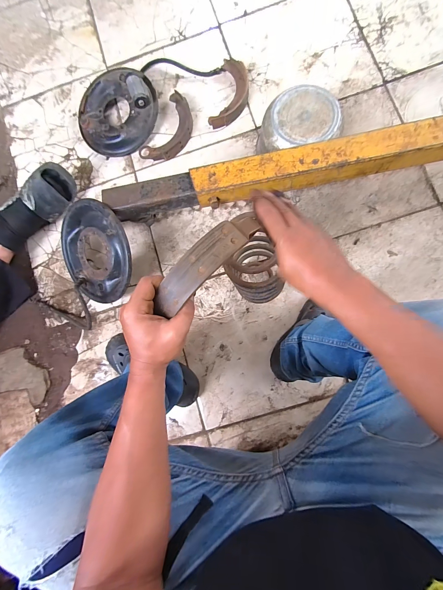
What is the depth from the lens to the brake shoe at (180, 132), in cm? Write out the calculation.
Edge pixels: (179, 92), (142, 159)
True span across the line of sight ~ 24.1 cm
Span in the image = sqrt((179 - 142)**2 + (159 - 92)**2) = 77 px
Focal length ~ 260 px
Distance = focal length * true span / span in the image = 260 * 24.1 / 77 = 81.4 cm
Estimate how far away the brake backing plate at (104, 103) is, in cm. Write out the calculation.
Edge pixels: (118, 68), (118, 157)
True span across the line of sight ~ 28.4 cm
Span in the image = 157 - 68 = 89 px
Distance = focal length * true span / span in the image = 260 * 28.4 / 89 = 83.0 cm
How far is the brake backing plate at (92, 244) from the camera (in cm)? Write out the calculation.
Edge pixels: (79, 199), (113, 302)
True span across the line of sight ~ 29.9 cm
Span in the image = sqrt((113 - 79)**2 + (302 - 199)**2) = 108 px
Distance = focal length * true span / span in the image = 260 * 29.9 / 108 = 72.0 cm
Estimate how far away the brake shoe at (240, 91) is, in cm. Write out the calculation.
Edge pixels: (233, 58), (215, 129)
True span across the line of sight ~ 22.7 cm
Span in the image = sqrt((233 - 215)**2 + (129 - 58)**2) = 73 px
Distance = focal length * true span / span in the image = 260 * 22.7 / 73 = 80.8 cm
